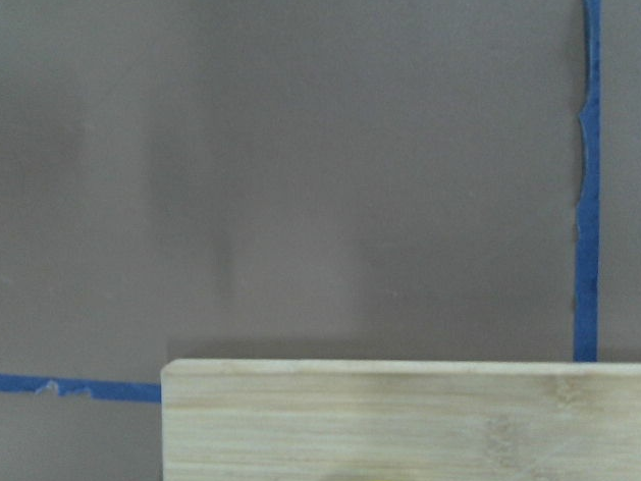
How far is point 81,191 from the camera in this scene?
0.850 ft

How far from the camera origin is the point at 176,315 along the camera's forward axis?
25.2 cm

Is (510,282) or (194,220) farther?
(194,220)

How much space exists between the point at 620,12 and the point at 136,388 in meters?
0.306

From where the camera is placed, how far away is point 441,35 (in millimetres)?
231

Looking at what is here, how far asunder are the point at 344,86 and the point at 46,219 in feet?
0.589

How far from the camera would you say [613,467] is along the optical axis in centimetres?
20.4

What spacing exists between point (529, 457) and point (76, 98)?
29.1 cm

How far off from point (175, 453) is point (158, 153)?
15.4cm

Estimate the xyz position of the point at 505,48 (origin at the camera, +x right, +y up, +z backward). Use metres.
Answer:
(0.089, 0.093, -0.226)

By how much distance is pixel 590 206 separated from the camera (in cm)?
22.2

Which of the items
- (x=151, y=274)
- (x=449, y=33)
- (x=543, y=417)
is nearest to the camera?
(x=543, y=417)

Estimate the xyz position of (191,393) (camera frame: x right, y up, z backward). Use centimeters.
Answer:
(-6.4, -7.5, -23.2)

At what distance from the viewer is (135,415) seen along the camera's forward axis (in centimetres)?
25.6

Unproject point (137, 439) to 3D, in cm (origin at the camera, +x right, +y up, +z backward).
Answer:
(-10.0, -10.8, -25.6)

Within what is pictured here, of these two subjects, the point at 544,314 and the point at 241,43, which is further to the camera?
the point at 241,43

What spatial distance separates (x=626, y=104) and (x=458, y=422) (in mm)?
166

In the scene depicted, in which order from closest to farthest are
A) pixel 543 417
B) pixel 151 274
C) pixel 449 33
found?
pixel 543 417 → pixel 449 33 → pixel 151 274

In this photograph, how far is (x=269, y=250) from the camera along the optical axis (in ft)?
0.803

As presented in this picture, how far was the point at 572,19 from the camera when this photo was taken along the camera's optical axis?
0.222m

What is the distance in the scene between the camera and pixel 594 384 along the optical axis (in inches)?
8.07

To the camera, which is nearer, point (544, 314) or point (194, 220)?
point (544, 314)

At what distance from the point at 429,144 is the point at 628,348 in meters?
0.133
